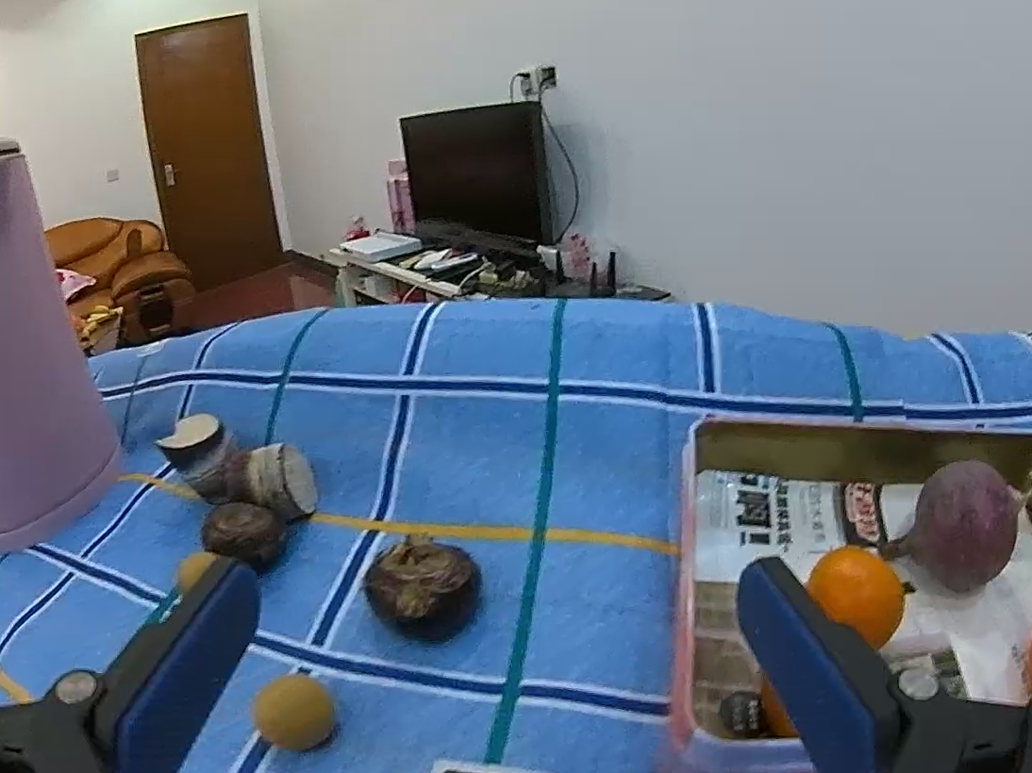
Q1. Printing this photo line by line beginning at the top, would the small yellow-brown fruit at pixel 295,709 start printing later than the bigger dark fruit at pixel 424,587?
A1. yes

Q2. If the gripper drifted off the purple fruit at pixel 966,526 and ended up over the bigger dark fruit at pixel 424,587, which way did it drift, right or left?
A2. left

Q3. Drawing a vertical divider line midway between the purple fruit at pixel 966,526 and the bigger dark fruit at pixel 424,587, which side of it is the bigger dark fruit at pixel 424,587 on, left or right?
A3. left

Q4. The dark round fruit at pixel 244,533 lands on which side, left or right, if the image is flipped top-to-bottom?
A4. left

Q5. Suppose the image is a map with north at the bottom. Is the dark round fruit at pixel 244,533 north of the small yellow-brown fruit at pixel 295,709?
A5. no

